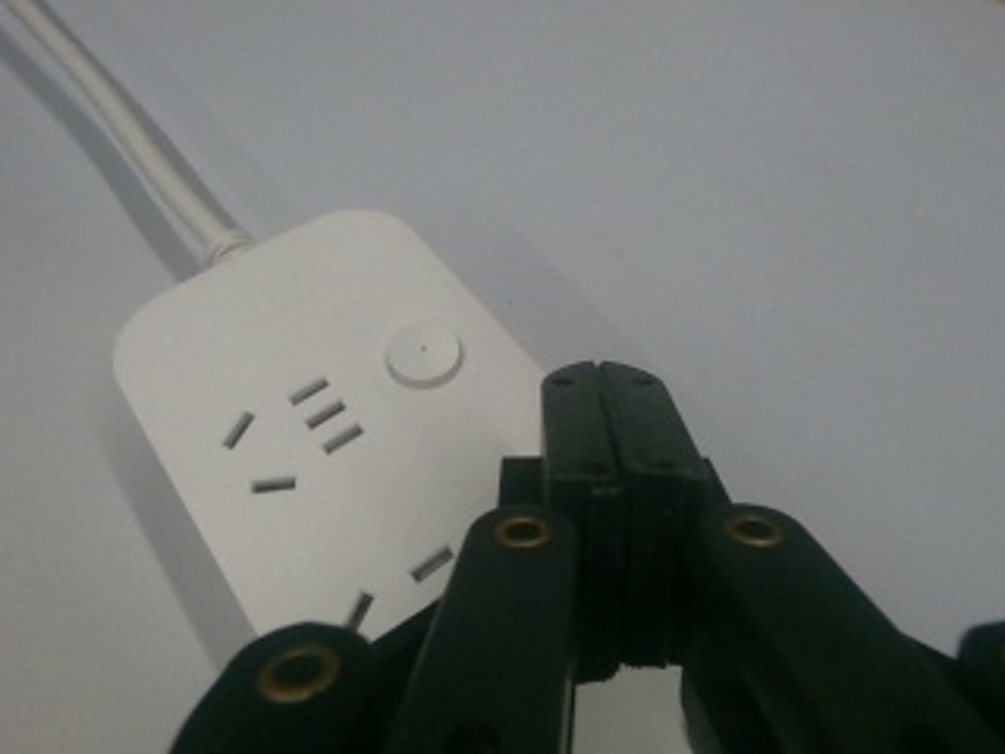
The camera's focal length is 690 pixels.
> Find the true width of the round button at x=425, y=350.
1.5 cm
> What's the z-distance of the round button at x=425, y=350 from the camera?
13.5 cm
